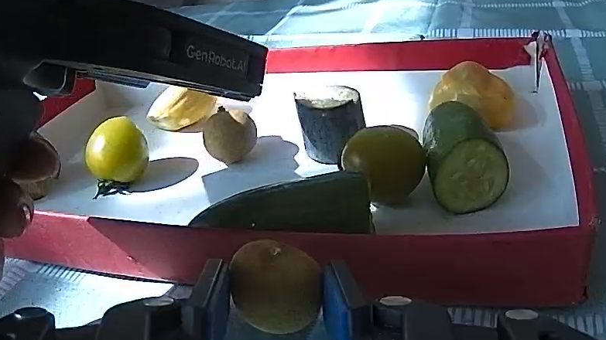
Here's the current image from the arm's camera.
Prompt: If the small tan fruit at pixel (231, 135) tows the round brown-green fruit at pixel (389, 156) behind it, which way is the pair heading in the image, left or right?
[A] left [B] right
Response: A

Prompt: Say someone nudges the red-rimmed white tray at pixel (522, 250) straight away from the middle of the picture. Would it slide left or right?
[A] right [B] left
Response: A

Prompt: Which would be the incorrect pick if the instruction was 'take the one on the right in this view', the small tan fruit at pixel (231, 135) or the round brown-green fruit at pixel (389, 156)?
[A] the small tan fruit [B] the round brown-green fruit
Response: A

